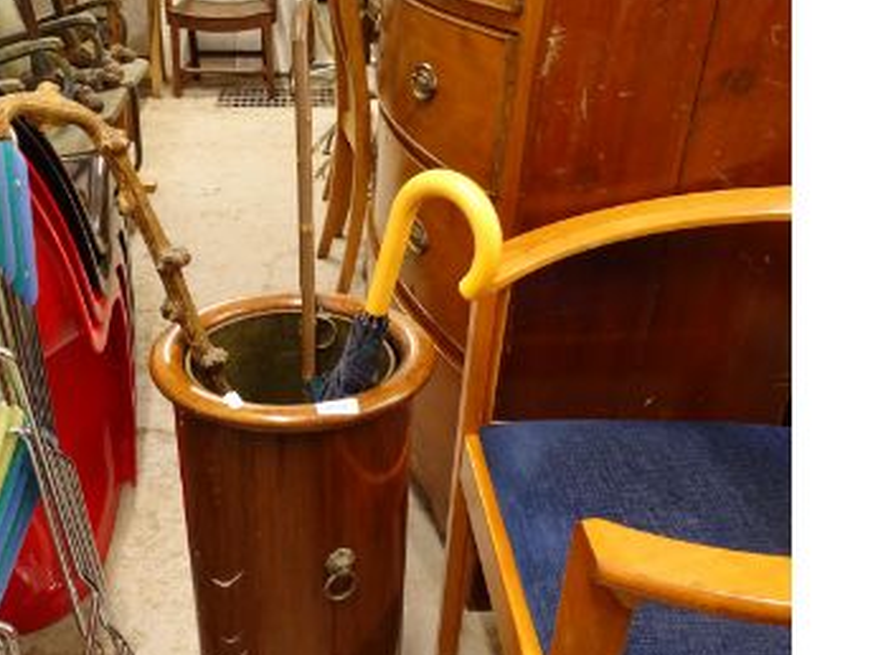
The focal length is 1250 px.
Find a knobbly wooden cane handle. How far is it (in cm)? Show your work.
Location: (130, 204)
Edge pixels: (21, 92), (229, 389)
Apparent size = sqrt((229 - 21)**2 + (389 - 92)**2) = 363 px
Real size ~ 37.5 cm
Depth = focal length * real size / apparent size = 1250 * 37.5 / 363 = 129.1 cm
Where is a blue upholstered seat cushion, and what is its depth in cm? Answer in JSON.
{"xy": [661, 503], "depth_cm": 134.3}
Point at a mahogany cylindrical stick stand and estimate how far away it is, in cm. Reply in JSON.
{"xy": [298, 580], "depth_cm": 136.7}
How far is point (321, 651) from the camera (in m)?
1.434
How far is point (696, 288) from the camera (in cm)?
164.9
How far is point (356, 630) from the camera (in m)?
1.441
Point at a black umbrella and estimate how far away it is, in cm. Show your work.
Location: (389, 267)
Edge pixels: (323, 399), (470, 178)
Apparent size = sqrt((470 - 323)**2 + (399 - 178)**2) = 265 px
Real size ~ 26.9 cm
Depth = focal length * real size / apparent size = 1250 * 26.9 / 265 = 126.9 cm
